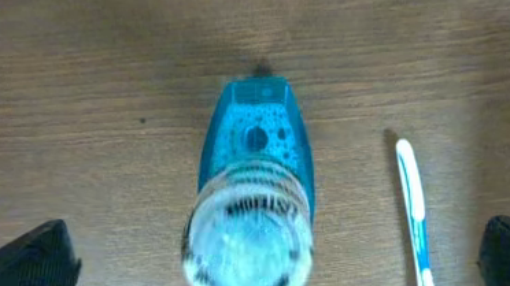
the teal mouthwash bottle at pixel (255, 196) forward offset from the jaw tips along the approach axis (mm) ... 11
